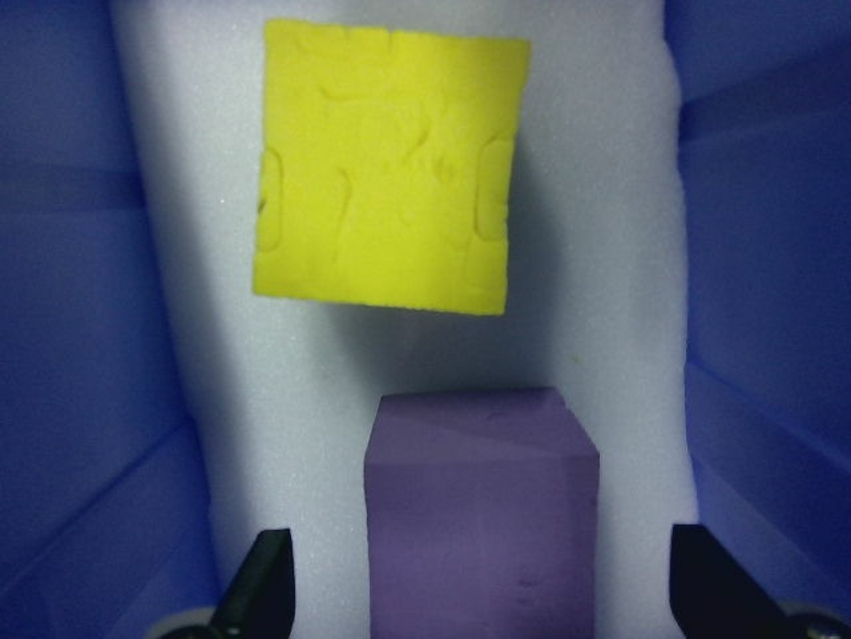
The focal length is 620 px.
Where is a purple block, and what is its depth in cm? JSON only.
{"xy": [482, 518], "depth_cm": 14.9}
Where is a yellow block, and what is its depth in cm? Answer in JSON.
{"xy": [386, 168], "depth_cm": 13.4}
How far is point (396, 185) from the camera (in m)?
0.135
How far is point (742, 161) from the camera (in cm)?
15.8
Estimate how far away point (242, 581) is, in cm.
11.8
